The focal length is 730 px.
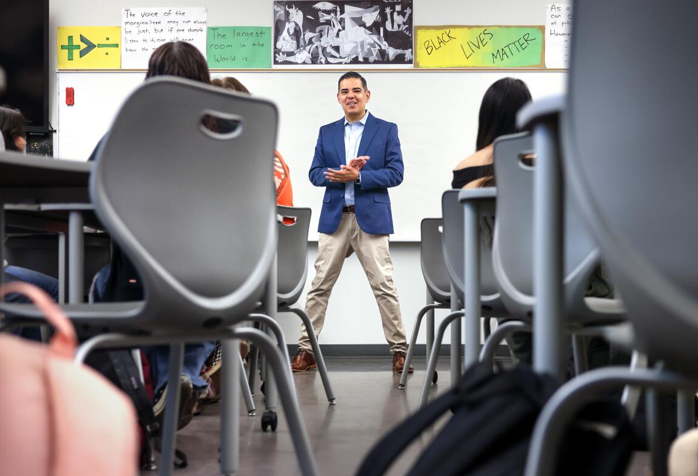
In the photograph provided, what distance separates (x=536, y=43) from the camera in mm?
5099

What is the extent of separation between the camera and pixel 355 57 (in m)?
5.06

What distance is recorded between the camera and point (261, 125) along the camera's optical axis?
1.25 metres

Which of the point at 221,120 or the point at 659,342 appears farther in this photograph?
the point at 221,120

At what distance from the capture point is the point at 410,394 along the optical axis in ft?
10.9

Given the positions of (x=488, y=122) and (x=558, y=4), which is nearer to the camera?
(x=488, y=122)

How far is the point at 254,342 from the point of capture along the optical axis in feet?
3.88

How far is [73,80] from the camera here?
16.5ft

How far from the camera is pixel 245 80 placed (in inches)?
199

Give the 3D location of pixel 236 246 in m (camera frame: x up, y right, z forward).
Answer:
(-0.01, -0.18, 1.20)

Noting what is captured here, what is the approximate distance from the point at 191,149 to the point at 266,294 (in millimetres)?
1326

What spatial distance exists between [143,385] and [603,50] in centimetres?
146

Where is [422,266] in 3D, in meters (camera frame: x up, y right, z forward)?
(-0.13, 0.35, 3.49)

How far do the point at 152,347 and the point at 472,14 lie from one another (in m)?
3.80

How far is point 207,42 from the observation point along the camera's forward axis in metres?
5.08

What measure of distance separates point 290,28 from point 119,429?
469 cm

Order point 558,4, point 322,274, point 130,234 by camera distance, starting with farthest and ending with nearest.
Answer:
1. point 558,4
2. point 322,274
3. point 130,234

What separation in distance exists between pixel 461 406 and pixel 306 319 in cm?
215

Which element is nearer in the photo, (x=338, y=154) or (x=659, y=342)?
(x=659, y=342)

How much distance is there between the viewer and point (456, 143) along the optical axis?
508 centimetres

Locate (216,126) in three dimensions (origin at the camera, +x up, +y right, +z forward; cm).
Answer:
(30, -35, 195)

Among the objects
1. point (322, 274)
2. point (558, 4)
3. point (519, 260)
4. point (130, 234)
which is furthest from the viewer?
point (558, 4)

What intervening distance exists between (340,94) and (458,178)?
2227 millimetres
